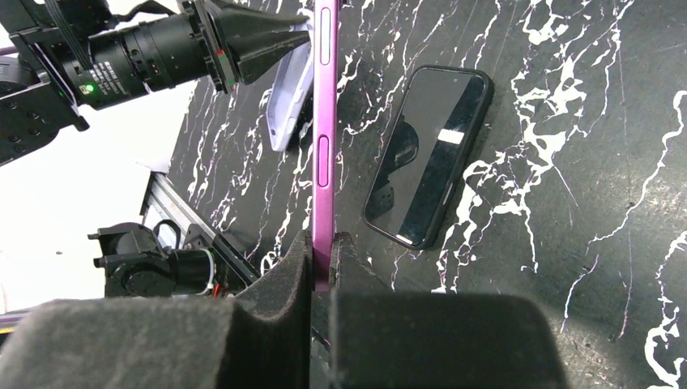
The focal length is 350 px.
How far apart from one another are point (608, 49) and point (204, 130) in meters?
0.55

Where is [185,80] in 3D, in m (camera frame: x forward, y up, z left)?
(0.317, 0.107, 0.145)

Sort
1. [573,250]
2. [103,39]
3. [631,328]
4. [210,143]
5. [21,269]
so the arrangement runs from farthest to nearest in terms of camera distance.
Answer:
[210,143]
[21,269]
[103,39]
[573,250]
[631,328]

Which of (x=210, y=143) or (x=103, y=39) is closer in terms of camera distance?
(x=103, y=39)

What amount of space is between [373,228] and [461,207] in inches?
3.15

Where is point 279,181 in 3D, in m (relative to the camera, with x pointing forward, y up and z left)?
(0.434, 0.020, 0.079)

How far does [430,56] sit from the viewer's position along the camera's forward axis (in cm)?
31.4

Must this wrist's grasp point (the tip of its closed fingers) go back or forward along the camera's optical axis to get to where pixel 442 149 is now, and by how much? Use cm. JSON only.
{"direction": "forward", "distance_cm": 13.2}

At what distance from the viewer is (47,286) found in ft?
1.17

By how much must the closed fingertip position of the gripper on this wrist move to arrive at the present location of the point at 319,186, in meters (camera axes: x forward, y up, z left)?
(-0.029, 0.021, 0.001)

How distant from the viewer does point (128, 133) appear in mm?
650

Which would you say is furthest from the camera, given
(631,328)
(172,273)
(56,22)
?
(172,273)

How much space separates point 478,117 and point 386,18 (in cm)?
16.0

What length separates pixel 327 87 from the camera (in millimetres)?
114

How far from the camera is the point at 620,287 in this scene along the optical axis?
0.20m

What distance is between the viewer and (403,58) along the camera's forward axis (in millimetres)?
333

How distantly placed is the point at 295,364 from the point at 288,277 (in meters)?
0.03

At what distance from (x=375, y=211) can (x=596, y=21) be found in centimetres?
21.0

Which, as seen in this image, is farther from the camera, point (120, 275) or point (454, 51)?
point (120, 275)

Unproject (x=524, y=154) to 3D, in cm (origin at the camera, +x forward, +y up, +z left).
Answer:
(25.0, 3.1, -12.9)

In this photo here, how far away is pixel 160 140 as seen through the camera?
69.0 cm

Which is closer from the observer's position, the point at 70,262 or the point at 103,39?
the point at 103,39

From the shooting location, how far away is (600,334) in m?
0.21

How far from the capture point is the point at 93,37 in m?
0.28

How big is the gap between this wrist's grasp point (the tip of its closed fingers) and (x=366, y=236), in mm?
188

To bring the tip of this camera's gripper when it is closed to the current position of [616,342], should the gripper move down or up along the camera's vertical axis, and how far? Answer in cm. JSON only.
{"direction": "down", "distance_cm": 6.6}

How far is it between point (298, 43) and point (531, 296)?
0.941 feet
